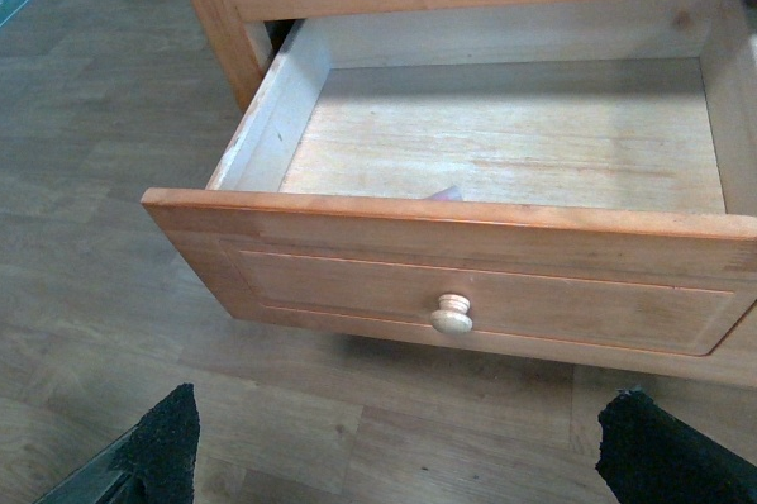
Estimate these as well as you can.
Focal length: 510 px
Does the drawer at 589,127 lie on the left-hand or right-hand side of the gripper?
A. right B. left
A.
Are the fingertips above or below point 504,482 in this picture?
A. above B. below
A.
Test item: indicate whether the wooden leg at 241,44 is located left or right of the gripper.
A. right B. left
B.
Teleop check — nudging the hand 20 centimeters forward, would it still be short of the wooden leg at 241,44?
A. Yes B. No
A.
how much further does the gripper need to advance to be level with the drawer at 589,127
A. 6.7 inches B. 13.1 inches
B.
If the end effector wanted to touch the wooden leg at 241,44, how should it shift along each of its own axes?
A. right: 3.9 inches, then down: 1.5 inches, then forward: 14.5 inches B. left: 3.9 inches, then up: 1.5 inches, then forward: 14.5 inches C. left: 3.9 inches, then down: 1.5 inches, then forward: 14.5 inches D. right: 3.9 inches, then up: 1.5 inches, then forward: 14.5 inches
B.
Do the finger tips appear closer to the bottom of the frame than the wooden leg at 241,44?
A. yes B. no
A.
